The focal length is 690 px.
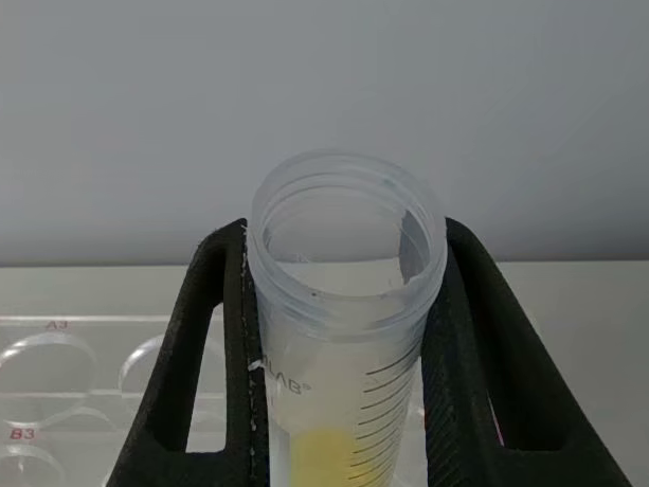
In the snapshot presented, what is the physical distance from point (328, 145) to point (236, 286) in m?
0.185

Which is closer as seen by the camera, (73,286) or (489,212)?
(73,286)

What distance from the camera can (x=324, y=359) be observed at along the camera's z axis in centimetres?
11.6

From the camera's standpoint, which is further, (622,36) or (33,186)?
(33,186)

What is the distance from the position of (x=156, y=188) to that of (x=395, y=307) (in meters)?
0.213

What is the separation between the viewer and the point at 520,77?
0.282 m

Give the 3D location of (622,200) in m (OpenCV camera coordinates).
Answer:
(0.136, -0.020, 0.328)

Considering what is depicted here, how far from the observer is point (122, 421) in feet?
0.784

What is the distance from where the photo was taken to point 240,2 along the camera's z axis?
253 millimetres

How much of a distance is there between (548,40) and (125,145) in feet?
0.572

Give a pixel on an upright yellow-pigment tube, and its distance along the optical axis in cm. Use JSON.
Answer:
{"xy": [339, 389], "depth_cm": 12.1}

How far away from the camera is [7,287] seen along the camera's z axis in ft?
0.993

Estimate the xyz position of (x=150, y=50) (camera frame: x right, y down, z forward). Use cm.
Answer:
(-6.7, -7.4, 26.2)

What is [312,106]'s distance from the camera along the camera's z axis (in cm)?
28.3

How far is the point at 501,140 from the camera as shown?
30.0 cm

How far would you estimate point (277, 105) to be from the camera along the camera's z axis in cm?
28.1

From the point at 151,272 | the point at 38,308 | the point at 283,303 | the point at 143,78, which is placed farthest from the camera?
the point at 151,272

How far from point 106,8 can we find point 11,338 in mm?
132
